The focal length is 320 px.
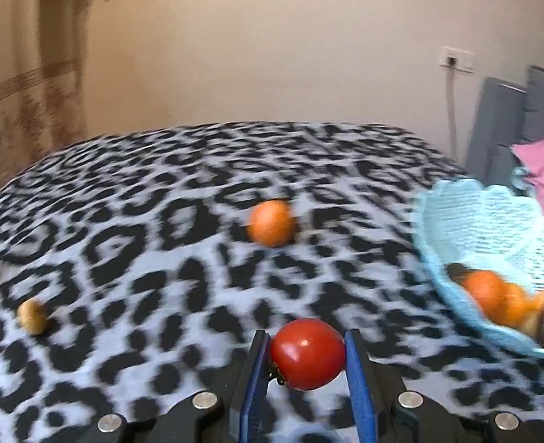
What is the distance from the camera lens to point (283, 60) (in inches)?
43.31

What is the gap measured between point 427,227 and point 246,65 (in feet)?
3.465

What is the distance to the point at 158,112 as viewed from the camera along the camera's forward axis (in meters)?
1.163

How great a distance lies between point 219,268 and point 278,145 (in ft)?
0.886

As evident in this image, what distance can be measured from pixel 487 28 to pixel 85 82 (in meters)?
1.705

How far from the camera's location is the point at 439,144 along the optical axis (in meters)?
1.293

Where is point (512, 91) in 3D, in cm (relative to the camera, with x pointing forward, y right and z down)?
(104.7, 103.0, -61.7)

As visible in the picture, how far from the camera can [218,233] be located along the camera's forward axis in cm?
30.0

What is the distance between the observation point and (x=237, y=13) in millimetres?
992

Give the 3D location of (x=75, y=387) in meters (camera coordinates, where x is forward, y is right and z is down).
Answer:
(0.164, -0.136, 0.104)

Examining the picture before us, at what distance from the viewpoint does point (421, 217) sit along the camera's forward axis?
0.792ft

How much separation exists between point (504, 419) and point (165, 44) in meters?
1.294

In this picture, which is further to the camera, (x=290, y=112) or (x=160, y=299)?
(x=290, y=112)

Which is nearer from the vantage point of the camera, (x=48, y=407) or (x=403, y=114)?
(x=48, y=407)

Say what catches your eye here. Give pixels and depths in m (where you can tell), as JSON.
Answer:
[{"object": "leopard-print cloth", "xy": [128, 236], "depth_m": 0.291}, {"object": "red tomato", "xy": [308, 356], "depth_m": 0.107}, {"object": "light blue lattice basket", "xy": [483, 210], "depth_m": 0.294}, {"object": "small yellowish fruit", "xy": [32, 316]}]

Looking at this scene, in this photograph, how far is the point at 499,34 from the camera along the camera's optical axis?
101.1 cm

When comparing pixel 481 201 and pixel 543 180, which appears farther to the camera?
pixel 543 180

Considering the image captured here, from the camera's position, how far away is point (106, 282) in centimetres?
24.5
